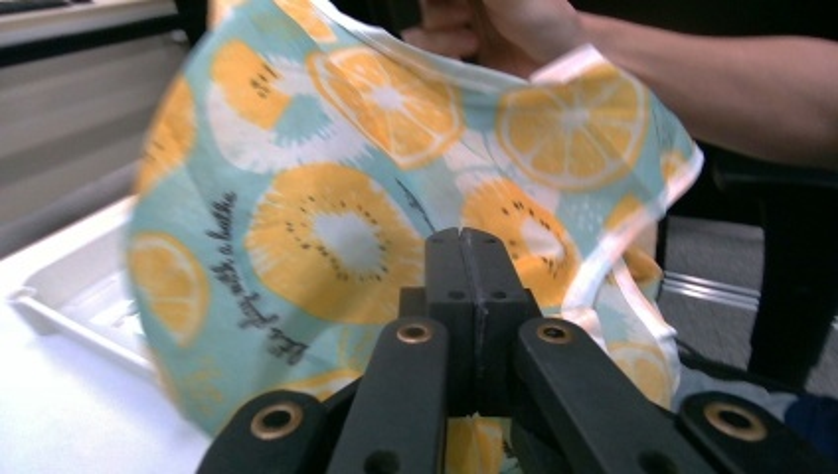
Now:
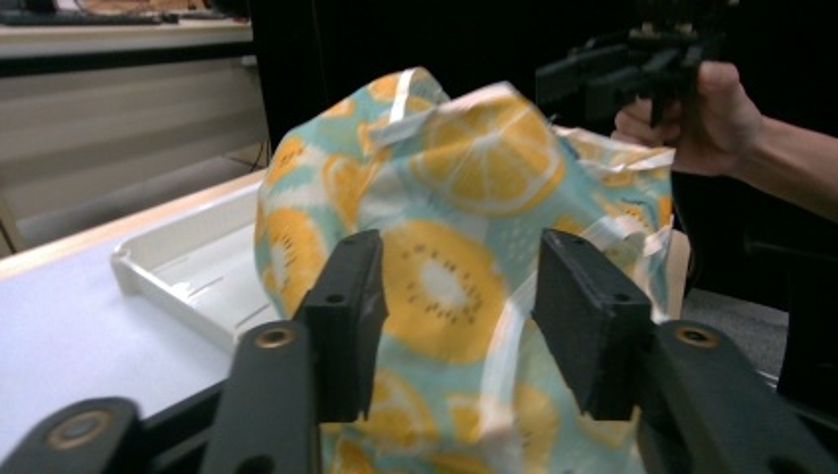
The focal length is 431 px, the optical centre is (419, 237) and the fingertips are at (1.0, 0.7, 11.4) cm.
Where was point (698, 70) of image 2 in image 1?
out of view
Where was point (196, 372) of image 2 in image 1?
[132, 418]
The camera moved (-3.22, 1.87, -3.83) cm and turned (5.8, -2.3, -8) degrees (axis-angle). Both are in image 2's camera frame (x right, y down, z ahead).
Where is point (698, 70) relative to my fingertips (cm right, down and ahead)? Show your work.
Same point in image 1: out of view, so can't triangulate
Depth by eye ≈ 27.4 cm
Right of the camera ≈ 18.0 cm
Down from the camera ≈ -10.8 cm
Offset = (right, down, depth) − fingertips = (18.0, -10.8, 27.4) − (1.0, 0.7, 11.4) = (17.0, -11.5, 16.0) cm
Is that point where the fingertips would close? no
